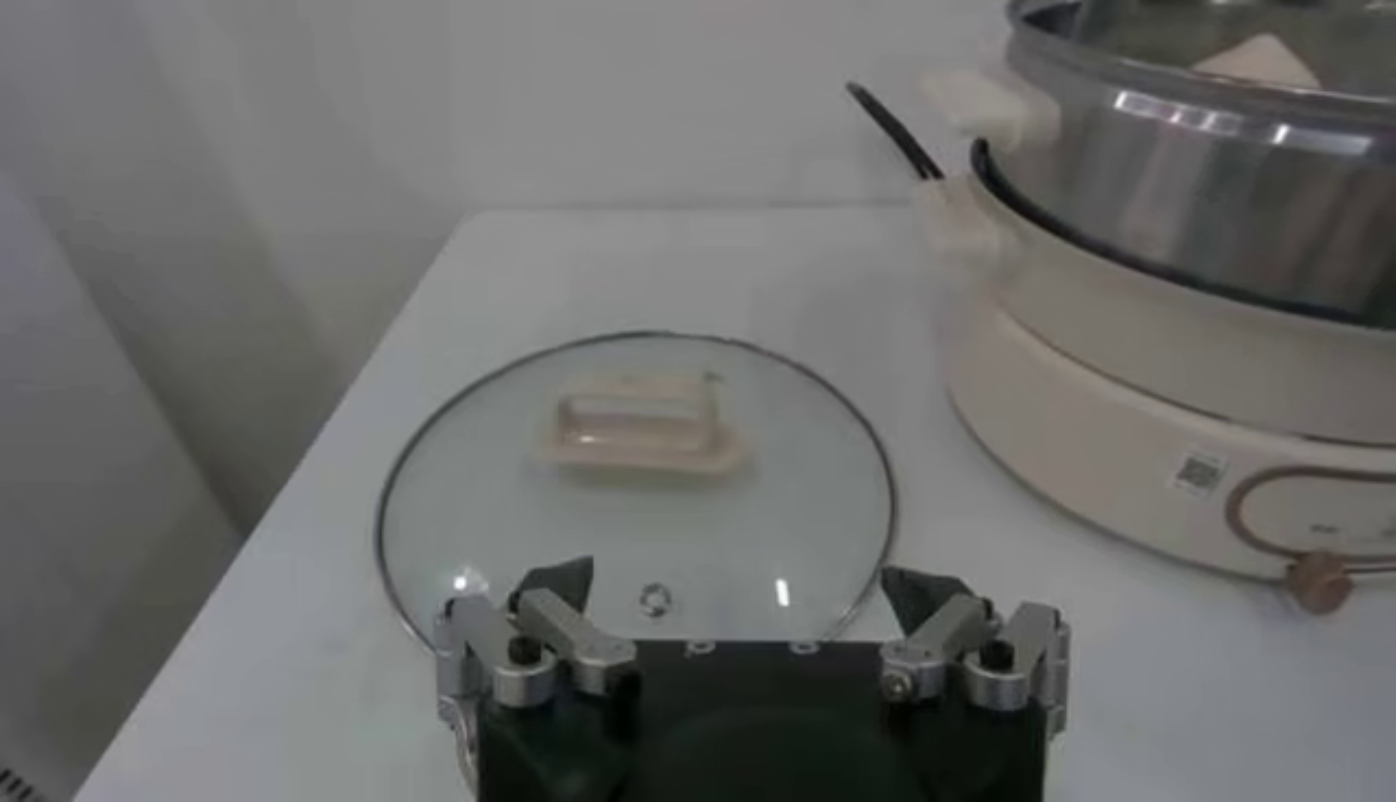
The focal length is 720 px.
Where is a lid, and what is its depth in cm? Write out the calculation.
Pixel: (638, 513)
Opposite edges: (383, 493), (893, 482)
Size in pixels = √((893 - 383)² + (493 - 482)²) = 510 px
True size ≈ 28.6 cm
Distance = focal length × true size / size in pixels = 720 × 28.6 / 510 = 40.4 cm
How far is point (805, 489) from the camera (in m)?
0.395
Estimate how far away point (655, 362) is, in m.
0.486
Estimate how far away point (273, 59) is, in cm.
60.7
